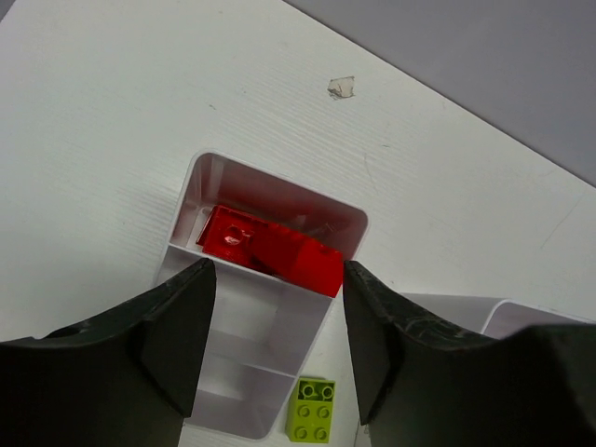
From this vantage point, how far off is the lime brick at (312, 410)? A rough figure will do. 29 cm
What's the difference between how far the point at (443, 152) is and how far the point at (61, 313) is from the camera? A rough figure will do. 10 cm
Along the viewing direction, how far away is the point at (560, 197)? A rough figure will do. 40 cm
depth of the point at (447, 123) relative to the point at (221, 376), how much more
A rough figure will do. 9 cm
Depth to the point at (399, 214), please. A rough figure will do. 35 cm
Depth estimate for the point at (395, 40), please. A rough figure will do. 34 cm
